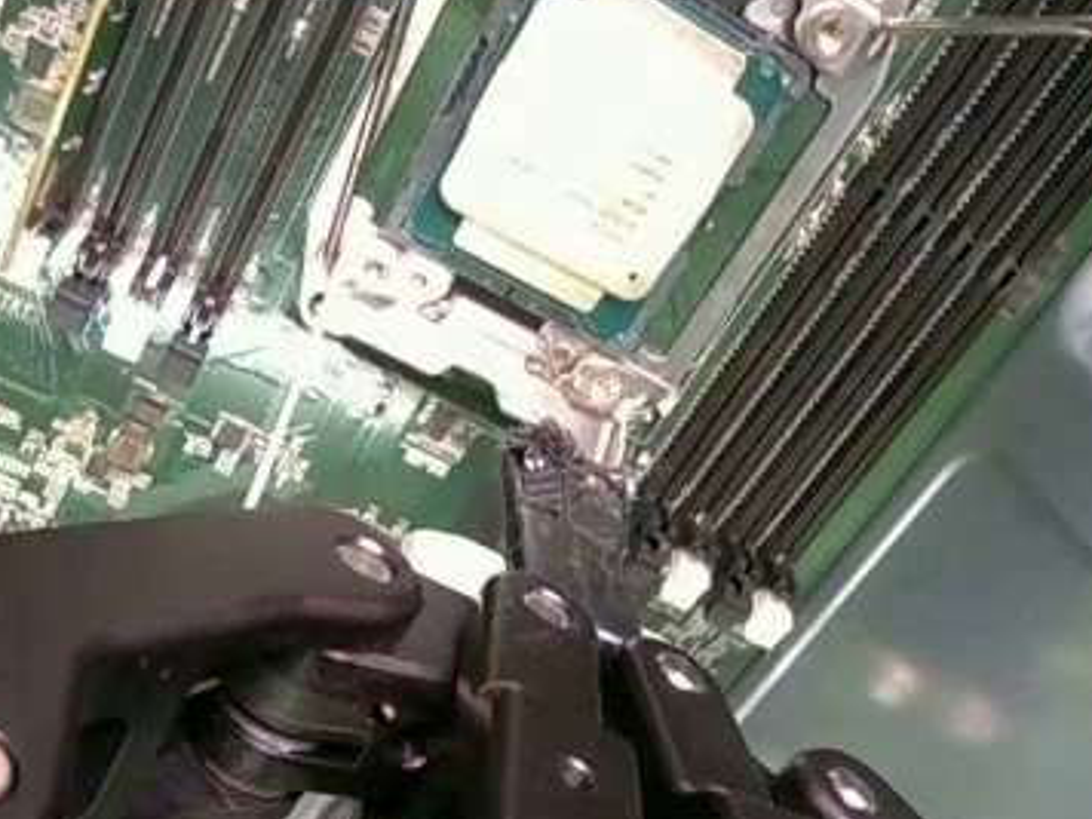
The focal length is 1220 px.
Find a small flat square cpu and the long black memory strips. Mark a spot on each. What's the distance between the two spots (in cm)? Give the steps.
Small flat square cpu: pixel (630, 142), depth ≈ 20.1 cm
Long black memory strips: pixel (912, 213), depth ≈ 21.4 cm
Difference in the image plane ≈ 5.2 cm
Depth difference = 21.4 - 20.1 = 1.3 cm
Straight-line distance = sqrt(difference in the image plane^2 + depth difference^2) = sqrt(5.2^2 + 1.3^2) = 5.4 cm
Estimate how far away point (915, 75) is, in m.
0.203
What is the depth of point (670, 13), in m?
0.192
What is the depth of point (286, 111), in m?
0.203
